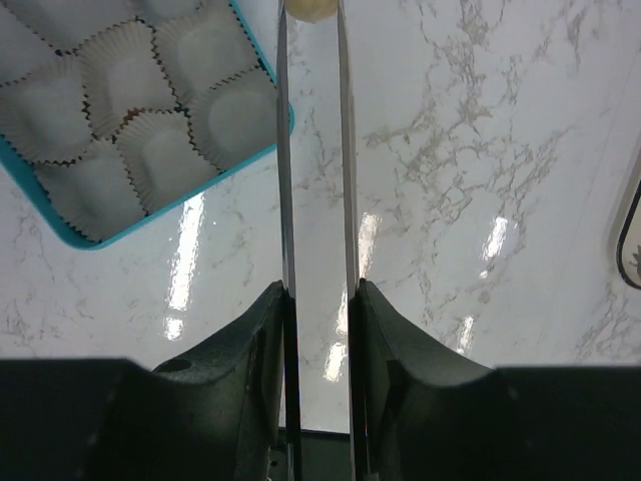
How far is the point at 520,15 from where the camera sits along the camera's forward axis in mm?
342

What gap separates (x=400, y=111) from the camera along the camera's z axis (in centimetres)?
34.2

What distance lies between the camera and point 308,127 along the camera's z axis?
33.2 centimetres

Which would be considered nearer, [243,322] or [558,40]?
[243,322]

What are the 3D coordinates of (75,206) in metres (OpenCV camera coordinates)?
(-0.191, -0.027, 0.297)

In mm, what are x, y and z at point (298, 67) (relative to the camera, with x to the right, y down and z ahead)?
(-22, -143, 321)

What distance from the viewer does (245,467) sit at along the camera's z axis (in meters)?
0.077

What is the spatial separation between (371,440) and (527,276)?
0.354m

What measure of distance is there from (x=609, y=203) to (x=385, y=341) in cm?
41.6

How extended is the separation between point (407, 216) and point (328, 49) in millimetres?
159

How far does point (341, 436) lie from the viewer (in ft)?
1.308

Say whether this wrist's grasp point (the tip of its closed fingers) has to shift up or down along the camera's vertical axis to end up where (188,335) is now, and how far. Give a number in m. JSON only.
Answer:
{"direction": "down", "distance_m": 0.065}

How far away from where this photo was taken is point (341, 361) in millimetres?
382

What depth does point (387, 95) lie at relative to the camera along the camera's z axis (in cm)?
33.7

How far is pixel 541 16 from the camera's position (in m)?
0.345

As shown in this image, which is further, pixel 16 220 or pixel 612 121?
pixel 612 121

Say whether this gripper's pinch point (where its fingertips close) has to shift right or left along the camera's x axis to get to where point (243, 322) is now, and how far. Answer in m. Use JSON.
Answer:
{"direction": "left", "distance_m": 0.020}

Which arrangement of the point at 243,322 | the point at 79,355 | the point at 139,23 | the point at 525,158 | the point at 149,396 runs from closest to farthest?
the point at 149,396 < the point at 243,322 < the point at 139,23 < the point at 79,355 < the point at 525,158

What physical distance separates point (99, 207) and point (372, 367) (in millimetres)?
280

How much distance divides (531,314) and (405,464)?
0.394m

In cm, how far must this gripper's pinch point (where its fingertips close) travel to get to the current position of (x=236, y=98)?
20.0

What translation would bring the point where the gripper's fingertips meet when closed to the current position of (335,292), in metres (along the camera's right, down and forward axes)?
(0.010, 0.028, 0.217)

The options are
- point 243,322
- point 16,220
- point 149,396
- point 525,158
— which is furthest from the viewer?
point 525,158

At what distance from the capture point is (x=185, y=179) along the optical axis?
0.305 m

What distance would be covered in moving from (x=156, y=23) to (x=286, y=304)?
246 mm

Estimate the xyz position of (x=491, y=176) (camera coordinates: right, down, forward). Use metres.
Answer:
(0.155, -0.061, 0.368)
